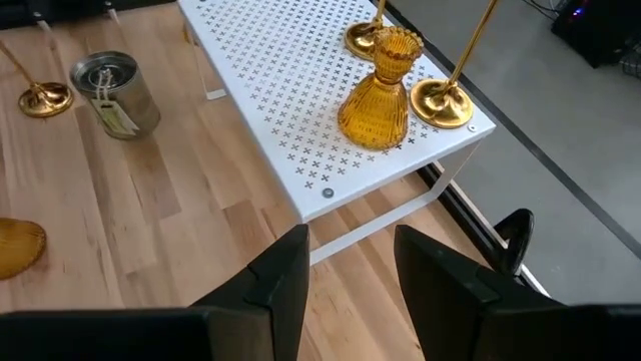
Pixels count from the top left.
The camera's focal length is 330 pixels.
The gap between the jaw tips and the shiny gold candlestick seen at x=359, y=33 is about 12.8in.
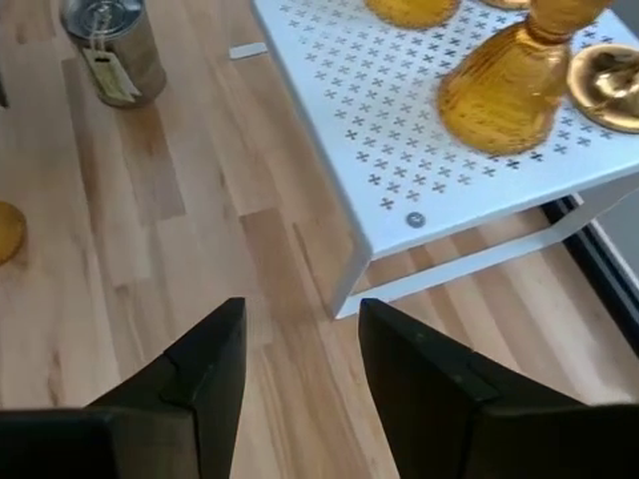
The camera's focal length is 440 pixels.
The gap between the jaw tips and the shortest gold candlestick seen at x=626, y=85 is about 10.5in.
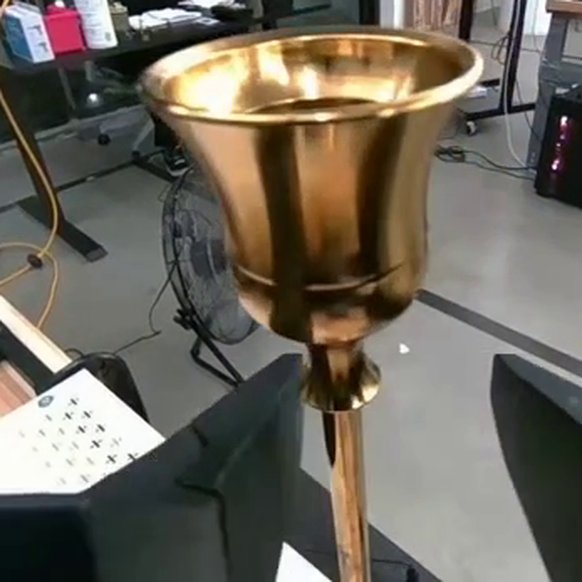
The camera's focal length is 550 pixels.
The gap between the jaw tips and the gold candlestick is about 1.5in.
